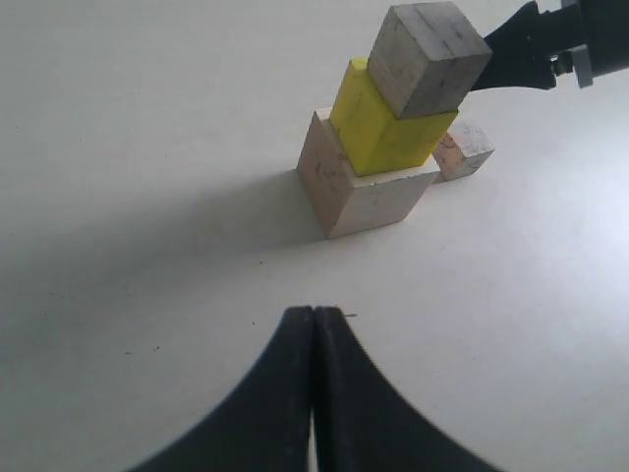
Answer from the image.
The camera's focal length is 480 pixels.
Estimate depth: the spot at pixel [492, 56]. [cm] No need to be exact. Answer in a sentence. It's about 31 centimeters away.
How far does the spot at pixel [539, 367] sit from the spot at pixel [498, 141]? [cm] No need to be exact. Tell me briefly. Straight line: 25 centimeters.
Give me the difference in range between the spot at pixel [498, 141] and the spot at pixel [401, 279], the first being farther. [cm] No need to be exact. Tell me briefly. Looks like 12 centimeters.
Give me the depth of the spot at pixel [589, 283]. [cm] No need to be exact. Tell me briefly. Depth: 46 centimeters.
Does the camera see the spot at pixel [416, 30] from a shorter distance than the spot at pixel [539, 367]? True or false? True.
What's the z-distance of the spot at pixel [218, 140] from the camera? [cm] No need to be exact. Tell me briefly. Maybe 45 centimeters.
